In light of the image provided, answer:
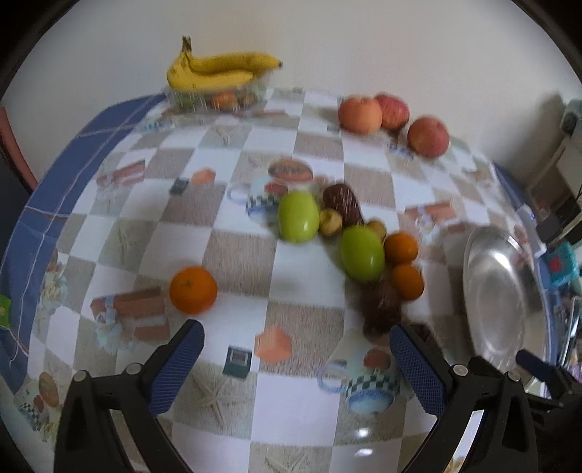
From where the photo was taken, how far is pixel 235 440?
0.127 metres

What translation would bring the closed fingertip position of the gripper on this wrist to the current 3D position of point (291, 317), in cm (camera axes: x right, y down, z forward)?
(-0.2, 1.6, 4.9)

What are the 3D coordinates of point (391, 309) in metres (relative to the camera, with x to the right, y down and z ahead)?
(0.077, 0.043, 0.164)

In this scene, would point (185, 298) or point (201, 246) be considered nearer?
point (185, 298)

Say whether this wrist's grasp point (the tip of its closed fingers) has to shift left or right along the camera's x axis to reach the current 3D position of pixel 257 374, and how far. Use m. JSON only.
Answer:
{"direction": "left", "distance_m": 0.029}

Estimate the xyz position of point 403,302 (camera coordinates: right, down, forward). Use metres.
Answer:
(0.106, 0.045, 0.195)

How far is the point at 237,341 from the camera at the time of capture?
0.542ft

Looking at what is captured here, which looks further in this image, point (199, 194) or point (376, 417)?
point (199, 194)

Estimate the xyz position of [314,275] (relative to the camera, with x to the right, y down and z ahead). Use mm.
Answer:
(18, 18, 199)

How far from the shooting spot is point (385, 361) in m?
0.167

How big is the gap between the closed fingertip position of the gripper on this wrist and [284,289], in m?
0.061

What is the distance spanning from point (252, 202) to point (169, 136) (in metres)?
0.205

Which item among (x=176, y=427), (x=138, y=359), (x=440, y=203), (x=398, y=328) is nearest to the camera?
(x=398, y=328)

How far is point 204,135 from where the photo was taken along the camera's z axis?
0.274 meters

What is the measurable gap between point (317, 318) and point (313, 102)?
0.392 meters

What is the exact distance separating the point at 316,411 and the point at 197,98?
0.452 meters

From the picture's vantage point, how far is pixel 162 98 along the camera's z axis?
1.134 feet

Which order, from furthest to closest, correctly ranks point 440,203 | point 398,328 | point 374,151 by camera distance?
1. point 374,151
2. point 440,203
3. point 398,328

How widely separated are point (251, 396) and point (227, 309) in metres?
0.074

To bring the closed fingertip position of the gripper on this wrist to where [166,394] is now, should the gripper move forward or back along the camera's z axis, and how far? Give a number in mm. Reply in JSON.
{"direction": "back", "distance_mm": 68}

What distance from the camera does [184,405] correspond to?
13.5 centimetres

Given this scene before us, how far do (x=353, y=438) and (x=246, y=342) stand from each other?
0.124 meters

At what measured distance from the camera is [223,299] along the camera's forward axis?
180mm

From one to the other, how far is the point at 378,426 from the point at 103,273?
0.304 m

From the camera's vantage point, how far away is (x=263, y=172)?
248mm

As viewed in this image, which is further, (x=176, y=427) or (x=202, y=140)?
(x=202, y=140)

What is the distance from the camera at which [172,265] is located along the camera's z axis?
0.616ft
